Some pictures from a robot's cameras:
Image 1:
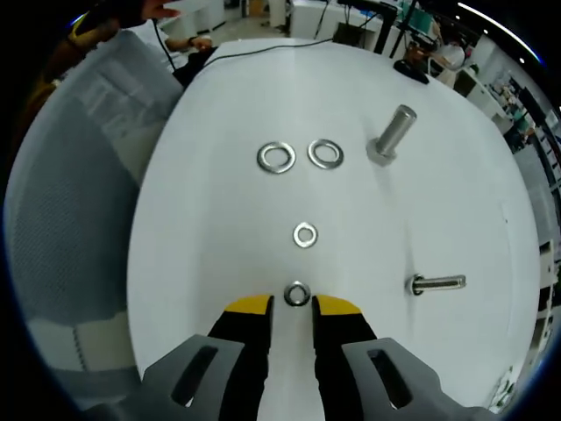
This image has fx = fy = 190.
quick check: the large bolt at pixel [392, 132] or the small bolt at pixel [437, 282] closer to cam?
the small bolt

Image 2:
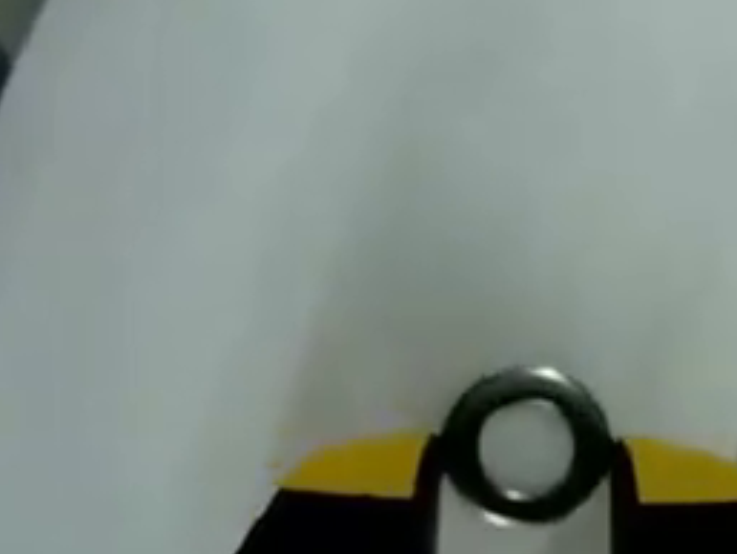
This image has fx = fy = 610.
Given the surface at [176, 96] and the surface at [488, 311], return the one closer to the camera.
the surface at [488, 311]

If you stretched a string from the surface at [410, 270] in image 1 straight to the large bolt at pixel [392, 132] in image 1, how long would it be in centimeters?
12.3 cm

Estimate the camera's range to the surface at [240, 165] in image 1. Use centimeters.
16.0 cm

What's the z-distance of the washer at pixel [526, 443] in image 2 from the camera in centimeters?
12.4 cm

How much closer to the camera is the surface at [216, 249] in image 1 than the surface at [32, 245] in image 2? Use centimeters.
2.8 cm

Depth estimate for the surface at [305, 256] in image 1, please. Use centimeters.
13.5 cm

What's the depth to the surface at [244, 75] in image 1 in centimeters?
21.9 cm

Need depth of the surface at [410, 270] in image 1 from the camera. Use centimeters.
13.3 cm

